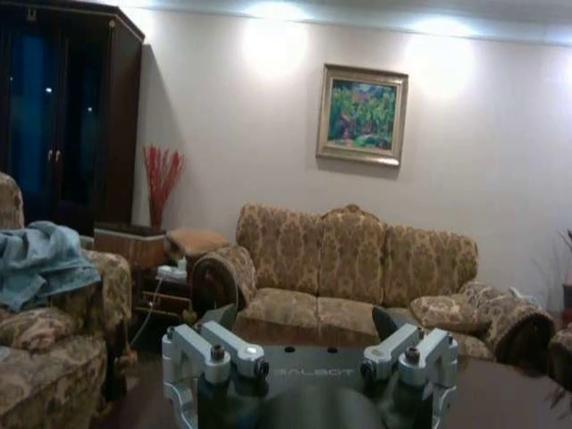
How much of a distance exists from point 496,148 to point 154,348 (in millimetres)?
3255

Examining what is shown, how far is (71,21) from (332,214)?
2.604m

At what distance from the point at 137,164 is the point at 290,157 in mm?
1568

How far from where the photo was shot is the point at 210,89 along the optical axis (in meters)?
2.902

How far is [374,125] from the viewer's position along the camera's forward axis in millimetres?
2807

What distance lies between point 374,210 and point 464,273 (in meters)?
0.849

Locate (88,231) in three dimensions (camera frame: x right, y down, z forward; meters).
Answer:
(-1.789, 0.094, 2.570)

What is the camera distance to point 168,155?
2917 millimetres

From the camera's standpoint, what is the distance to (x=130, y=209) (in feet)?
9.643

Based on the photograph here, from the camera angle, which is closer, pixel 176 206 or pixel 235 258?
pixel 235 258

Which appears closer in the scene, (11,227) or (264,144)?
(11,227)

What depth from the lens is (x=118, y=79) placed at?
261.4 centimetres

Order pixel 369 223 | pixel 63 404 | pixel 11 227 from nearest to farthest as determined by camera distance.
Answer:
pixel 63 404
pixel 11 227
pixel 369 223

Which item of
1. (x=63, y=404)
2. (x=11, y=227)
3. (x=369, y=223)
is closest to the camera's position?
(x=63, y=404)

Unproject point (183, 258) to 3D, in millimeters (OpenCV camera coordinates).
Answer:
(-797, 235, 2179)

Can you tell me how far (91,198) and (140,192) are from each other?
0.455 metres

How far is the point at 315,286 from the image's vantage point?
96.42 inches

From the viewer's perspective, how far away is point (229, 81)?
9.479 ft

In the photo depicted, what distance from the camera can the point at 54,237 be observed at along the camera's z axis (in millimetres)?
1337

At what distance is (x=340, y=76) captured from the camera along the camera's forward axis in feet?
9.147

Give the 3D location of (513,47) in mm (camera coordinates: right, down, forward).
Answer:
(2108, -1194, 2716)

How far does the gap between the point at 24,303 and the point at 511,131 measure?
3.659 m
